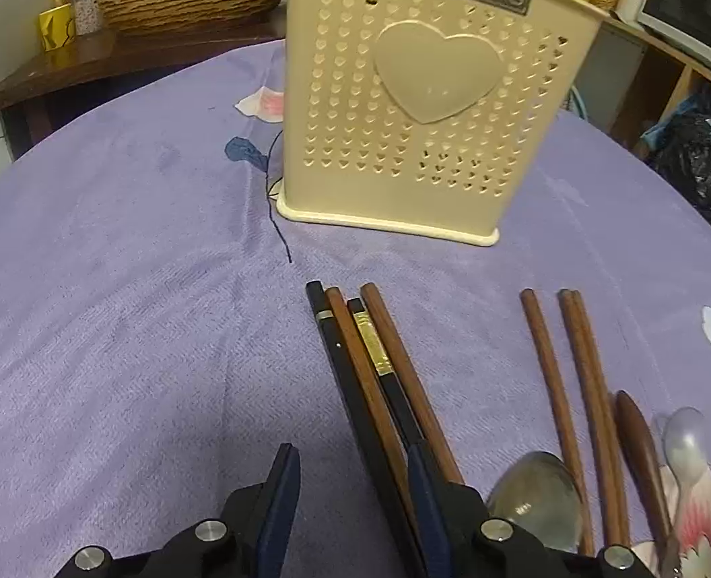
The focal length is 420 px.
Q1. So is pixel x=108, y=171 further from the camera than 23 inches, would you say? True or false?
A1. False

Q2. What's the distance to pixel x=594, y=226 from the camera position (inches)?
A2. By my estimate, pixel x=594, y=226 is 11.2 inches from the camera.

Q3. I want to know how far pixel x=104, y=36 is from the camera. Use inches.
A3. The camera is separated from pixel x=104, y=36 by 24.9 inches.

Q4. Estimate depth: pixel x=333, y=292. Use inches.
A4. The scene depth at pixel x=333, y=292 is 7.4 inches.

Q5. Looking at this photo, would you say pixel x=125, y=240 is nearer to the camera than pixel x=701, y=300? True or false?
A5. True

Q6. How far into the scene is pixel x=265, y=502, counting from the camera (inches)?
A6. The range from the camera to pixel x=265, y=502 is 3.3 inches.

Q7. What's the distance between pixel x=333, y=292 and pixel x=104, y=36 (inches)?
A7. Pixel x=333, y=292 and pixel x=104, y=36 sit about 34.6 inches from each other.

